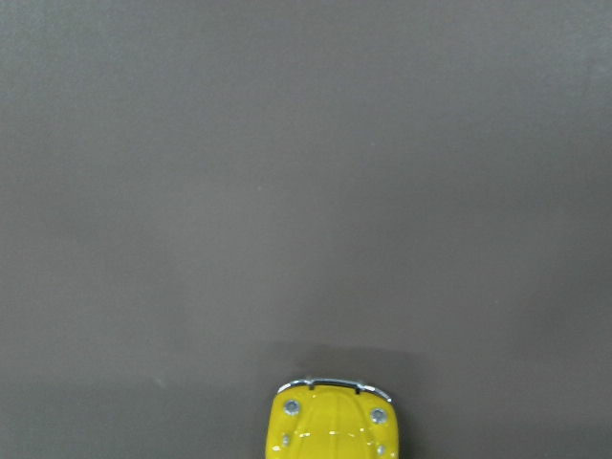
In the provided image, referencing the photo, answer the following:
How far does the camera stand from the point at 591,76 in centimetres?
17.8

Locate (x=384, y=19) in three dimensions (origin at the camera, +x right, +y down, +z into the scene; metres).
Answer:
(0.030, -0.081, 0.170)

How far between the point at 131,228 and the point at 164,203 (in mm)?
17

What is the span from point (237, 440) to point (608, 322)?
0.548 ft

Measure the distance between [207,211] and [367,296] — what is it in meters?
0.074

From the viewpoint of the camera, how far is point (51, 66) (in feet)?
0.571

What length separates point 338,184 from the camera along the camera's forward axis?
0.575 feet

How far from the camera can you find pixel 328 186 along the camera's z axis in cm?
17.5

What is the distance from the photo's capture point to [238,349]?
185 mm

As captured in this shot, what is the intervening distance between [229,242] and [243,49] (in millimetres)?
75

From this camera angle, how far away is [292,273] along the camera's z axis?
7.07 inches

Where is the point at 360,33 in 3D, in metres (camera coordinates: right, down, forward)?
(0.021, -0.076, 0.170)

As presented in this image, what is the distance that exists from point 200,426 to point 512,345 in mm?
138

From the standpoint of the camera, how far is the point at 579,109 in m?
0.179

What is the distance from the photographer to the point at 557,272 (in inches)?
7.33

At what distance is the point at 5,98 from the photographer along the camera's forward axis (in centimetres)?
17.4

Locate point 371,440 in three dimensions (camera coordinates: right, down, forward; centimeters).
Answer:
(2.5, 7.9, 16.7)

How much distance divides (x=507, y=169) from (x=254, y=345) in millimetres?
126
